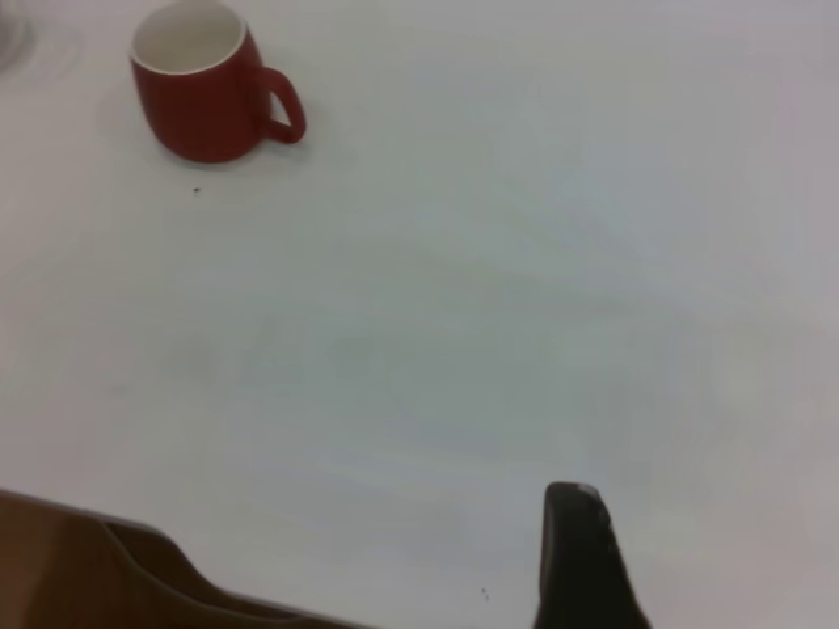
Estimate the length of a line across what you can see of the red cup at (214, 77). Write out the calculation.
Physical size ≈ 9.3 cm
Endpoints: (139, 99), (264, 64)
Size in pixels = √((264 - 139)² + (99 - 64)²) = 130 px
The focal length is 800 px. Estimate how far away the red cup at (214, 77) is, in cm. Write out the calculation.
Distance from the camera = focal length × physical size / size in pixels = 800 × 9.3 / 130 = 57.2 cm
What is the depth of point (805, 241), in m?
0.57
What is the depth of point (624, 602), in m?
0.09
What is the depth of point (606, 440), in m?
0.50
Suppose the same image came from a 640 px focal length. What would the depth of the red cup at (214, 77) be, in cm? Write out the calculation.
Distance from the camera = focal length × physical size / size in pixels = 640 × 9.3 / 130 = 45.8 cm
